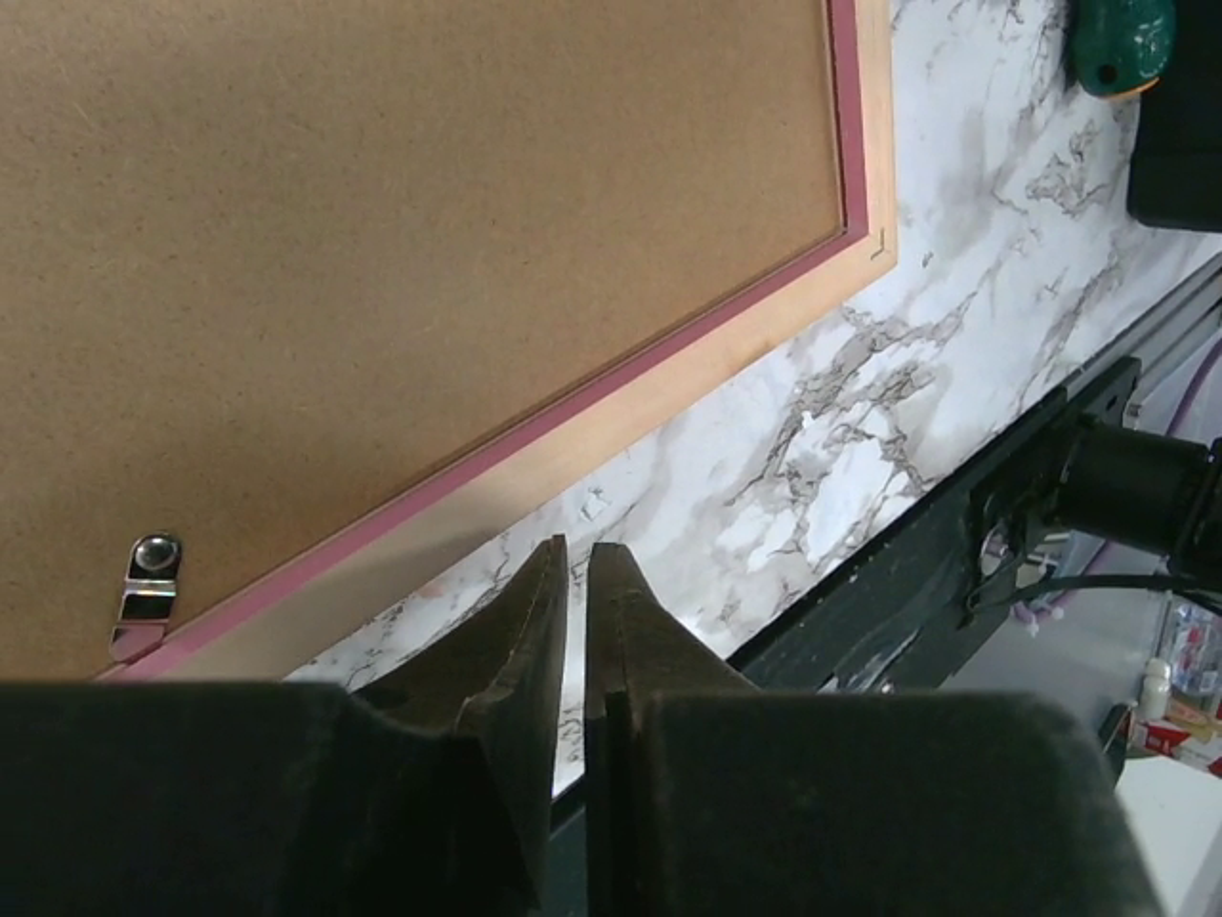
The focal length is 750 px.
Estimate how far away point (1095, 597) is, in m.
0.567
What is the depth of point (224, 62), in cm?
11.2
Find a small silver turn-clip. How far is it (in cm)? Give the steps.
Pixel: (146, 579)
Endpoints: (134, 659), (163, 533)
Apparent size = √((163 − 134)² + (659 − 533)²) = 129 px
Real size ≈ 2.3 cm
Distance from the camera = focal length × real size ÷ apparent size = 750 × 2.3 ÷ 129 = 13.4 cm
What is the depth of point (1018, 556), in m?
0.407
